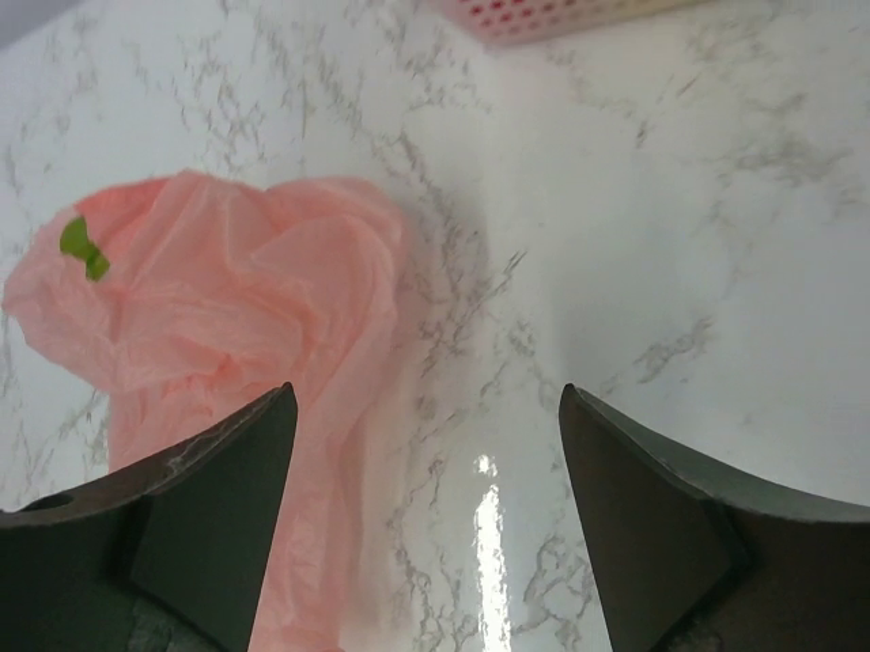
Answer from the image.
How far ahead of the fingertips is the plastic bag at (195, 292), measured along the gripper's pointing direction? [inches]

Around 2.6in.

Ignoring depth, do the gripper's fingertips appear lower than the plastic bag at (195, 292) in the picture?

Yes.

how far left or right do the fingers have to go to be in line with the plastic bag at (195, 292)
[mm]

92mm left.

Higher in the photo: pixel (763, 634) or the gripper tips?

The gripper tips.

